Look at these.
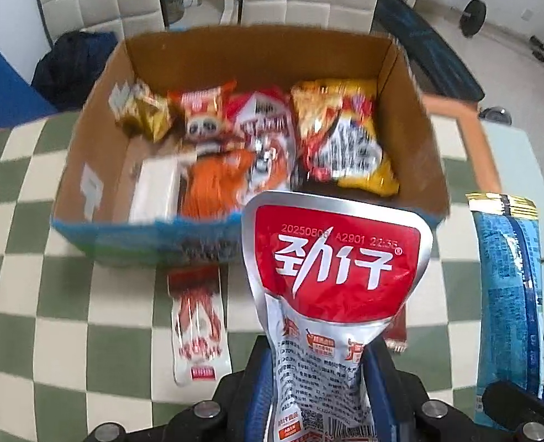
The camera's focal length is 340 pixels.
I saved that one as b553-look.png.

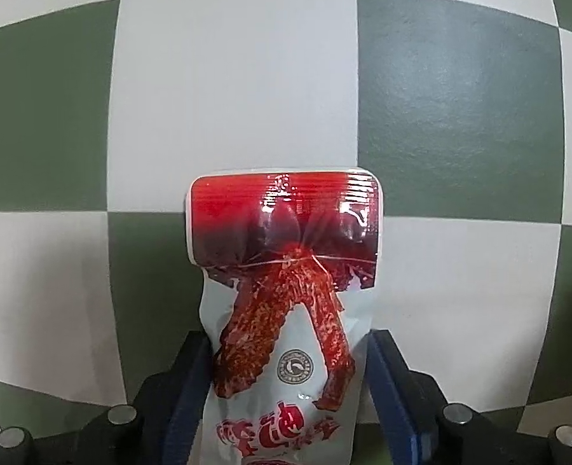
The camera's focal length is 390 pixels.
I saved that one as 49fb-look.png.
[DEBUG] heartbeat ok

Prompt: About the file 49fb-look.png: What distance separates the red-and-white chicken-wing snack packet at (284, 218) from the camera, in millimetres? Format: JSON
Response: {"estimate_mm": 117}

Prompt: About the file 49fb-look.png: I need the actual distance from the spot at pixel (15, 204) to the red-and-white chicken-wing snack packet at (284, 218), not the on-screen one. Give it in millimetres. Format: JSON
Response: {"estimate_mm": 112}

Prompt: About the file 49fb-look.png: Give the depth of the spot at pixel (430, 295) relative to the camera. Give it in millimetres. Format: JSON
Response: {"estimate_mm": 133}

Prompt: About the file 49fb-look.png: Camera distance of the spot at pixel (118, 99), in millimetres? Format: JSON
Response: {"estimate_mm": 124}

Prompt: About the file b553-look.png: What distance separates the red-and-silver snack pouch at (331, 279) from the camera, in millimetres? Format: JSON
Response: {"estimate_mm": 110}

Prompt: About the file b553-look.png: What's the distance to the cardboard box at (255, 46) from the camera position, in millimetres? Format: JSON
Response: {"estimate_mm": 376}

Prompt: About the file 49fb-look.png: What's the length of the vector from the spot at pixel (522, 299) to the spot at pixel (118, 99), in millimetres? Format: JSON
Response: {"estimate_mm": 171}

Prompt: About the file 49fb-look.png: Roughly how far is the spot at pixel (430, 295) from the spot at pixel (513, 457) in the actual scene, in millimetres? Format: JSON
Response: {"estimate_mm": 75}

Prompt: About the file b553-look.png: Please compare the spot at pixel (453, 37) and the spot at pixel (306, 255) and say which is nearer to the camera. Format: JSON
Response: {"estimate": "spot at pixel (306, 255)"}

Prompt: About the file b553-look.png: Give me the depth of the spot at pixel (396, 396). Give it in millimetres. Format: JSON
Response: {"estimate_mm": 79}

